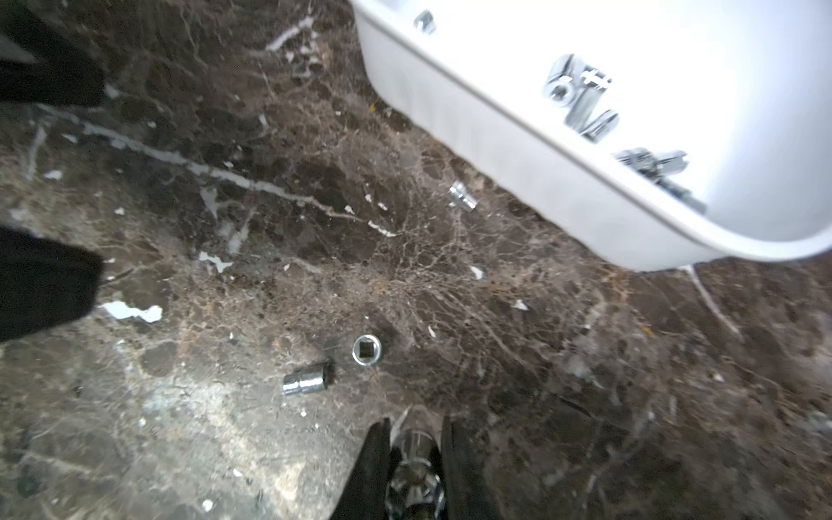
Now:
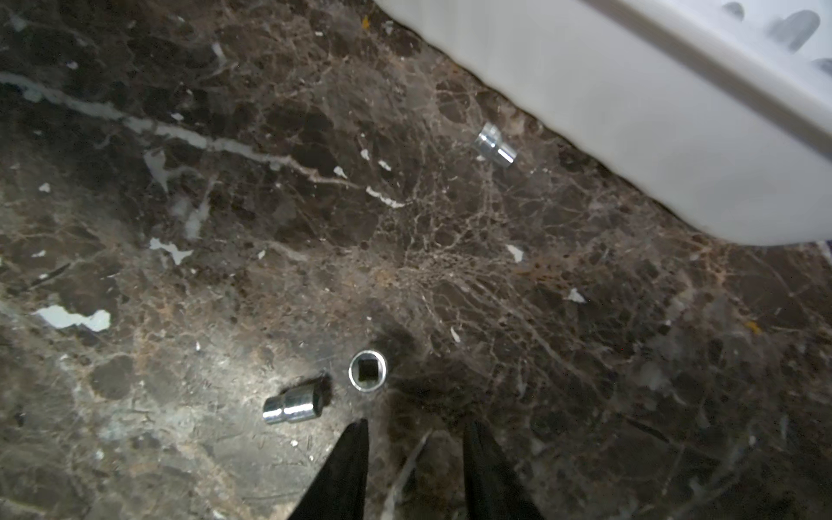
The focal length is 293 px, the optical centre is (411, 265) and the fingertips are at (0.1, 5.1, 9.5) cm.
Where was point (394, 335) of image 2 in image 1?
[385, 330]
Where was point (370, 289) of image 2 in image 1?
[368, 295]
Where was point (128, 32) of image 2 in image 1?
[197, 104]
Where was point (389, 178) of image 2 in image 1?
[385, 215]
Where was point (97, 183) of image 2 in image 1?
[162, 210]
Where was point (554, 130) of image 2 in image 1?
[503, 188]
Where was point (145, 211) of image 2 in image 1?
[197, 231]
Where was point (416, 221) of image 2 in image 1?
[404, 247]
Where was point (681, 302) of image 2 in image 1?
[597, 311]
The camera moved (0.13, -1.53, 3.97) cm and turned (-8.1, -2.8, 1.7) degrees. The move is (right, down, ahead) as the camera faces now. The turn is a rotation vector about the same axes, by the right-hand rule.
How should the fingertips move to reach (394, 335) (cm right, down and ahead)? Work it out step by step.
In image 1: (385, 330)
Lens distortion: small
Without the rotation = (385, 330) rotated by (8.1, 2.8, -1.7) degrees = (401, 288)
Disparity in y = 288 - 335 = -47 px
Pixels from centre = 288 - 265 = 23 px
Depth = (focal length * move down - pixels from centre * move ahead) / disparity = (293 * (-1.53) - 23 * 3.97) / (-47) = (-448.29 - 91.31) / (-47) = -539.6 / (-47) = 11.5 cm
Right of the camera ≈ -0.7 cm
Down from the camera ≈ 2.6 cm
From the fingertips = (right, down, depth) - fingertips = (-0.7, 2.6, 11.5) - (0.1, 5.1, 9.5) = (-0.8, -2.5, 2.0) cm
Between the fingers? no
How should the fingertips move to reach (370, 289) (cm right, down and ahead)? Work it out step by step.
In image 1: (368, 295)
Lens distortion: small
Without the rotation = (368, 295) rotated by (8.1, 2.8, -1.7) degrees = (383, 254)
Disparity in y = 254 - 289 = -35 px
Pixels from centre = 254 - 265 = -11 px
Depth = (focal length * move down - pixels from centre * move ahead) / disparity = (293 * (-1.53) - (-11) * 3.97) / (-35) = (-448.29 - (-43.67)) / (-35) = -404.62 / (-35) = 11.6 cm
Right of the camera = (x - centre x) * depth / focal length = (370 - 411) * 11.6 / 293 = -1.6 cm
Down from the camera = (y - centre y) * depth / focal length = (289 - 265) * 11.6 / 293 = 1.0 cm
From the fingertips = (right, down, depth) - fingertips = (-1.6, 1.0, 11.6) - (0.1, 5.1, 9.5) = (-1.7, -4.1, 2.1) cm
Between the fingers? no
